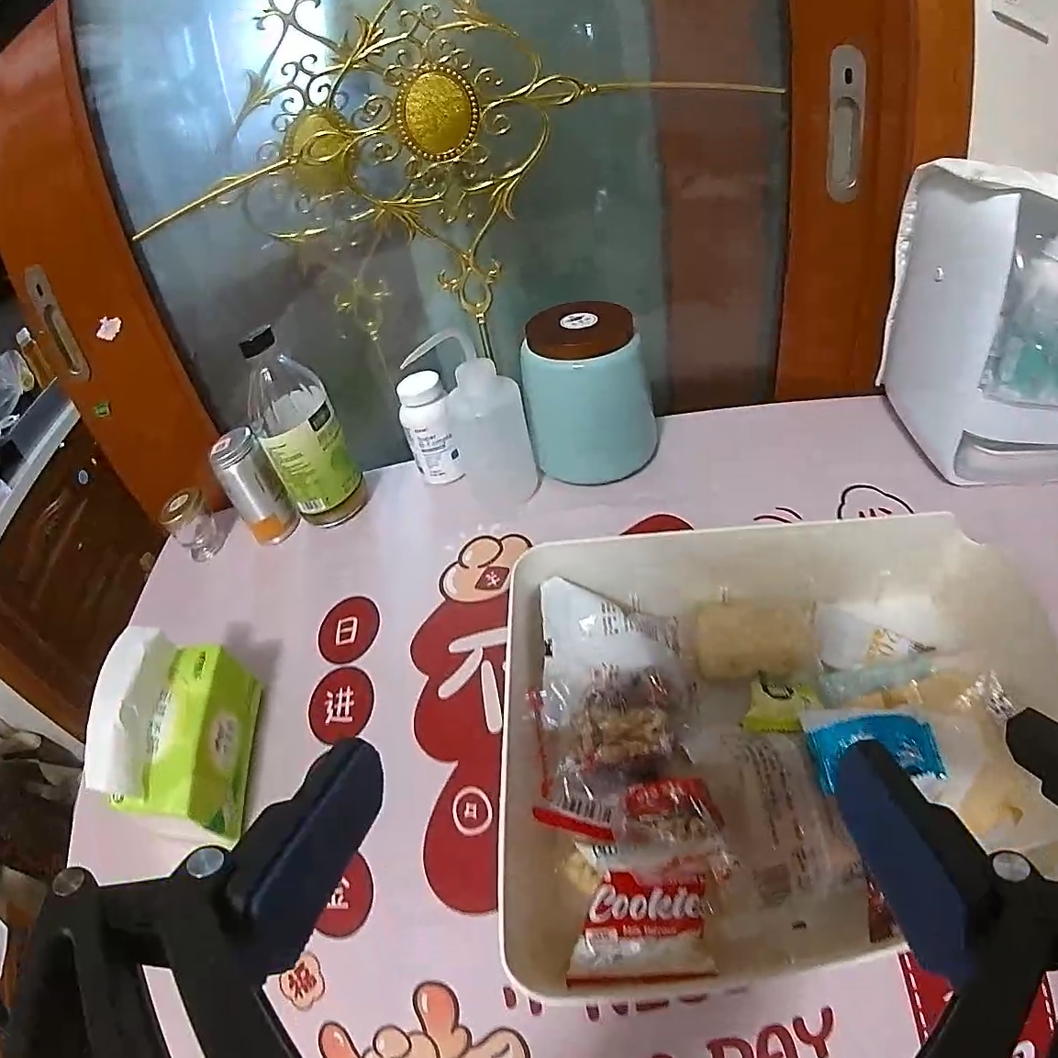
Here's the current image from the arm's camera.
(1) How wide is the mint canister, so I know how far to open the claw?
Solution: 9.8 centimetres
